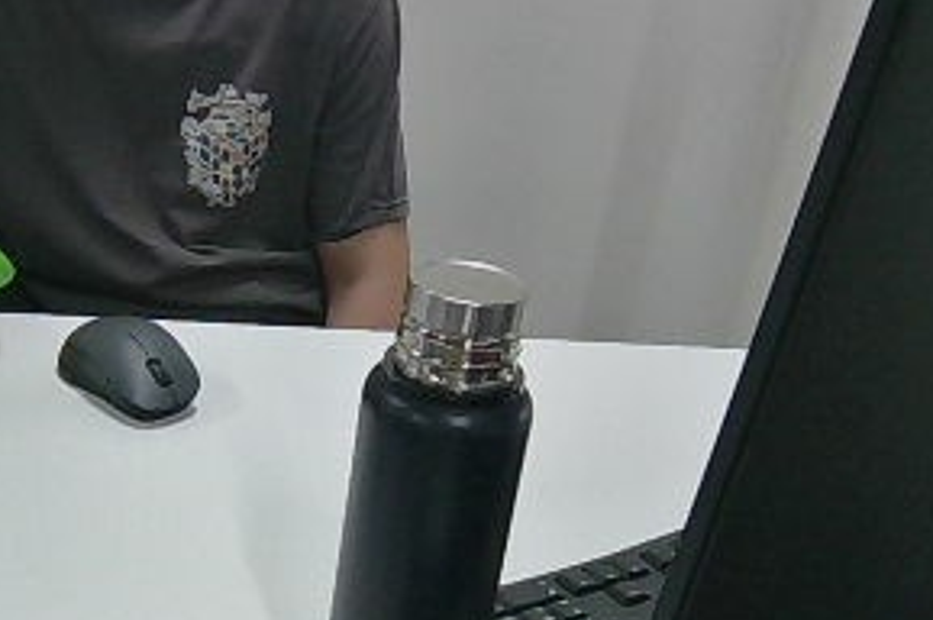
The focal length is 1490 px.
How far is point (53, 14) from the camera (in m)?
1.17
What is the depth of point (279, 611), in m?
0.77
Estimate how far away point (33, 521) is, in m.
0.80
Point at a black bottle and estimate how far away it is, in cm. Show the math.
Pixel: (440, 408)
Edge pixels: (348, 506), (504, 530)
Apparent span = √((504 − 348)² + (530 − 506)²) = 158 px
True span ≈ 6.5 cm
Distance = focal length × true span / apparent span = 1490 × 6.5 / 158 = 61.3 cm
